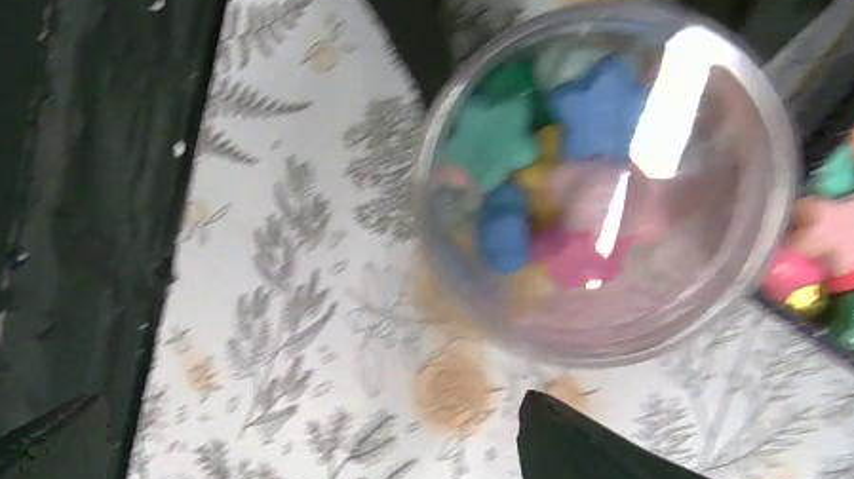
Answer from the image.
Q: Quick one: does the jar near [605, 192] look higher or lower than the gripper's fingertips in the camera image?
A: Higher.
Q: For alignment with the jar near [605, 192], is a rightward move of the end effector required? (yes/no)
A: Yes.
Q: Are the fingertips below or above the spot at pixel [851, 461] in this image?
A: Above.
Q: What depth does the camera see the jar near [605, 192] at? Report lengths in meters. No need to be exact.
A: 0.17 m.
